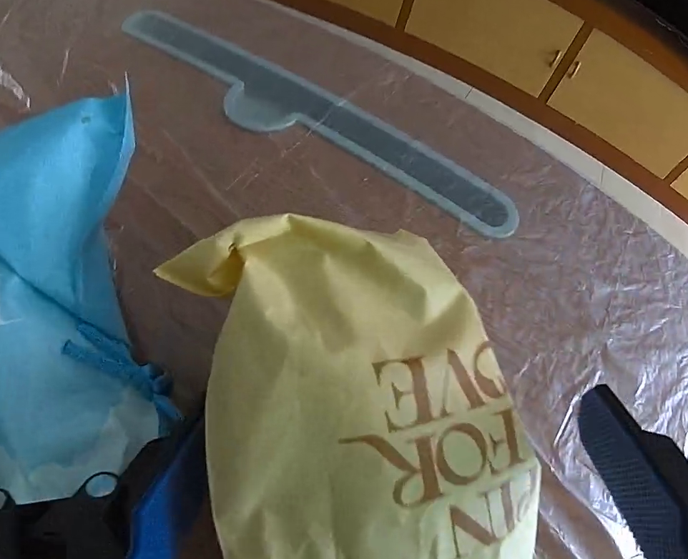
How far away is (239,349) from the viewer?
0.08 metres

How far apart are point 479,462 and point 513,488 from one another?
0.034 ft

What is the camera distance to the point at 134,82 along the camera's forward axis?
0.633 feet

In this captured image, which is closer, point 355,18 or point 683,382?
point 683,382

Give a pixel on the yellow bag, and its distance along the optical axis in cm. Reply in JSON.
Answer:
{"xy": [362, 438], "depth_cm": 7.6}

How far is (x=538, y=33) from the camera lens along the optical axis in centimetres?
116.2

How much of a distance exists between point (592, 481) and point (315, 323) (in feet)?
0.43

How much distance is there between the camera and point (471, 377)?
8.6cm

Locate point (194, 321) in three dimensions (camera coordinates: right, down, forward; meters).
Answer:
(-0.052, 0.014, 0.147)

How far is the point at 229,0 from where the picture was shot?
0.777 ft

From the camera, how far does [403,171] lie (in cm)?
18.9

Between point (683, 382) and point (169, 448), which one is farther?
point (683, 382)

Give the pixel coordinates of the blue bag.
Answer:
(18,309)

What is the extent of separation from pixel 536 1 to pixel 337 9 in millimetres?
746

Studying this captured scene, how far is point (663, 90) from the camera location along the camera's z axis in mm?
1047

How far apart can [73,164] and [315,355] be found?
78 mm

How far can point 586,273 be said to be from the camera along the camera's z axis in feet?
0.59

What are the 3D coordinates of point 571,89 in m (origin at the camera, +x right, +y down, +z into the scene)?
(0.749, -0.654, 1.252)

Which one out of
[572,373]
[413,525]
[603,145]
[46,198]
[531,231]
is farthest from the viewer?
[603,145]
